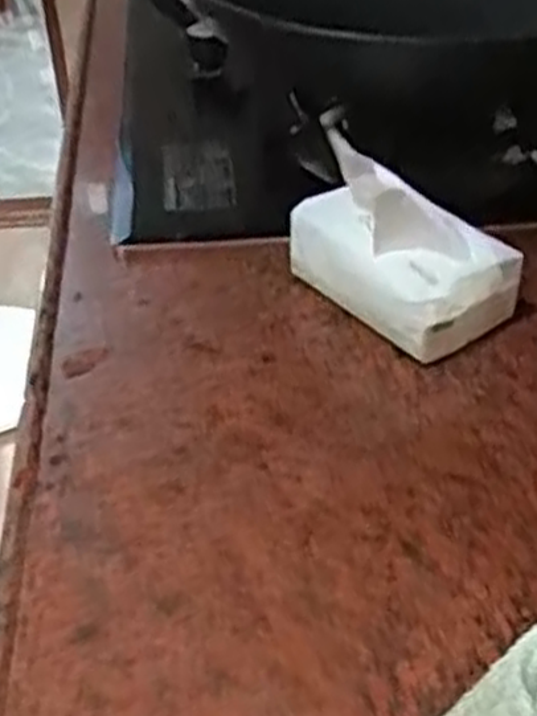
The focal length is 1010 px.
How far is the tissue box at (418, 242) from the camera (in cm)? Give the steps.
Opposite edges: (325, 116), (508, 320)
Actual size ≈ 18.9 cm
Size in pixels = √((508 − 325)² + (320 − 116)²) = 274 px
Depth = focal length × actual size / size in pixels = 1010 × 18.9 / 274 = 69.7 cm
